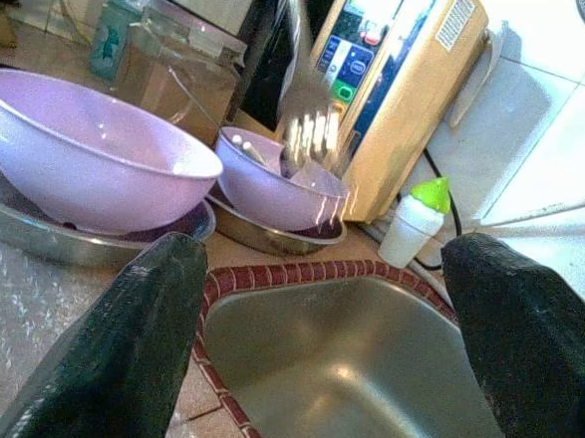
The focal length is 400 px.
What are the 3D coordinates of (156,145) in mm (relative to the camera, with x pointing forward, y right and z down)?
(311, -105, -57)

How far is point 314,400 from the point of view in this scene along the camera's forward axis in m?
0.44

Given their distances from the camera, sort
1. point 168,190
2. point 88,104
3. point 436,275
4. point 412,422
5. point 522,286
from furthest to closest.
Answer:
point 436,275 → point 412,422 → point 88,104 → point 168,190 → point 522,286

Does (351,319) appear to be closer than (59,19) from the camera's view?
Yes

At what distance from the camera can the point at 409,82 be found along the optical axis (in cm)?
40.5

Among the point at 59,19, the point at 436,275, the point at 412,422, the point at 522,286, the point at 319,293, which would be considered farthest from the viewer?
the point at 59,19

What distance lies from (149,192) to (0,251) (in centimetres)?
8.0

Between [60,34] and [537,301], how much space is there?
0.90m

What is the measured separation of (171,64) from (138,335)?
0.42 m

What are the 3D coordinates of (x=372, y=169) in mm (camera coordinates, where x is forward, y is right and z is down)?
(447, 89, -55)

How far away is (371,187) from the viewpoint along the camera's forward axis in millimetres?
465

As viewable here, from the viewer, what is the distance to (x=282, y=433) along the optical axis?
382mm

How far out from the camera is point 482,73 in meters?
0.48

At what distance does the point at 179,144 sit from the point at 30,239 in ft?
0.47

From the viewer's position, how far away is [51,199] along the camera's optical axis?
0.21m

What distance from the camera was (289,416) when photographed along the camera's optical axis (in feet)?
1.32

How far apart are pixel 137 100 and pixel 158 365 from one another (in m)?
0.44

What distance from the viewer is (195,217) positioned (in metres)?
0.28

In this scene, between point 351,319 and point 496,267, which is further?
point 351,319

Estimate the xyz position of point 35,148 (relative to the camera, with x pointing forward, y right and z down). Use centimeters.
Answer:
(19.7, -12.7, -3.5)

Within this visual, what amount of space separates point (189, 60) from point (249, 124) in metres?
0.12

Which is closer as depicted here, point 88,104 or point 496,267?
point 496,267

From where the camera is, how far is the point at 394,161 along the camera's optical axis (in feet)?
1.54
